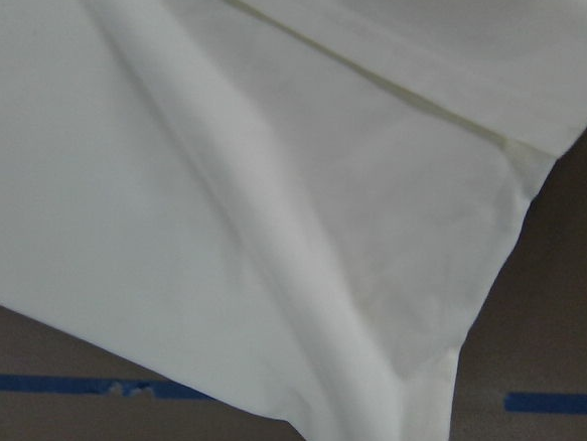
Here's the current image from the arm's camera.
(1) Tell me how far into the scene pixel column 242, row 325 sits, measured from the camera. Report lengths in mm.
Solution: 236 millimetres
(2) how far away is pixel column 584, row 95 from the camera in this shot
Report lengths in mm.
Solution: 191 millimetres
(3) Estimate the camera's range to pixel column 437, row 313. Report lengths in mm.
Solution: 219 millimetres
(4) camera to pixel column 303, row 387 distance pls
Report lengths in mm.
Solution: 229 millimetres
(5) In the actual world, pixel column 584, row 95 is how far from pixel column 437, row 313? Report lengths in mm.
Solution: 114 millimetres
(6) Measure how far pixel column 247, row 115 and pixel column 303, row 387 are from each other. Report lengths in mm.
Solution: 136 millimetres
